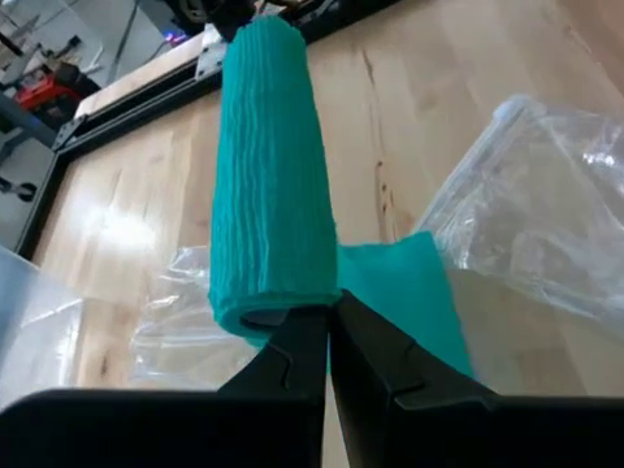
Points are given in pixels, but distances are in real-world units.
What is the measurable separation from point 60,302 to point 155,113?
30.9 cm

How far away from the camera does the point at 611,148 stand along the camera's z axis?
0.977ft

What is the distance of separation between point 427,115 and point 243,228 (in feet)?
1.05

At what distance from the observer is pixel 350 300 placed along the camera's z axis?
0.10 metres

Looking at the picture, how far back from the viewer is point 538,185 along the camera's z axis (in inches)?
12.08

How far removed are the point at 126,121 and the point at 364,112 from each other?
393mm

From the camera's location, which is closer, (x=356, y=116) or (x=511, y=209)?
(x=511, y=209)

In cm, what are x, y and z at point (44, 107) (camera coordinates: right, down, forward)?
(-154.0, -73.1, 231.0)

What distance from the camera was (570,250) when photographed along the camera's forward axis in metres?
0.28

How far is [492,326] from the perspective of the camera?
0.27 m

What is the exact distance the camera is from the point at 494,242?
11.74 inches

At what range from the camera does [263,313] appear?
0.10 meters

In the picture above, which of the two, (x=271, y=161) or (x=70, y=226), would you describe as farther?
(x=70, y=226)

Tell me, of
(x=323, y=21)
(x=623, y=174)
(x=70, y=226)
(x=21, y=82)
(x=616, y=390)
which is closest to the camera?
(x=616, y=390)

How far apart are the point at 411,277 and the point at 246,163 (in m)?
0.21

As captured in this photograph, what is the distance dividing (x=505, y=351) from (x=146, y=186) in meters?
0.45

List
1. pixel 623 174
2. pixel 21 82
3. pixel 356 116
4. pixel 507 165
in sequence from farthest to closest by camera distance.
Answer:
pixel 21 82
pixel 356 116
pixel 507 165
pixel 623 174

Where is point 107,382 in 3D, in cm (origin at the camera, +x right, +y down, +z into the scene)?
(-19.7, 14.3, 38.9)

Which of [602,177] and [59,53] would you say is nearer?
[602,177]

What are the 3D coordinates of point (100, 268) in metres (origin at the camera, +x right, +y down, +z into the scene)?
(-0.255, 0.041, 0.489)

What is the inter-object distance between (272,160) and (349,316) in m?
0.05

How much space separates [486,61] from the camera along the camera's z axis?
1.261 ft

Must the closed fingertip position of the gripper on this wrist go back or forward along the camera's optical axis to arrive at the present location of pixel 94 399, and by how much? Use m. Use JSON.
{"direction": "back", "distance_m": 0.077}

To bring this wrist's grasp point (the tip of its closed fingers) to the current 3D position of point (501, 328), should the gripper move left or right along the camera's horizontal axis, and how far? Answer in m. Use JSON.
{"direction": "right", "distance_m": 0.115}

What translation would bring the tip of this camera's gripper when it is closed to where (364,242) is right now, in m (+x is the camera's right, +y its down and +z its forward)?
(0.039, -0.013, 0.231)

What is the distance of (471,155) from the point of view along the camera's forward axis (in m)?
0.34

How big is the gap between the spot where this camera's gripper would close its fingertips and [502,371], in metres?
0.19
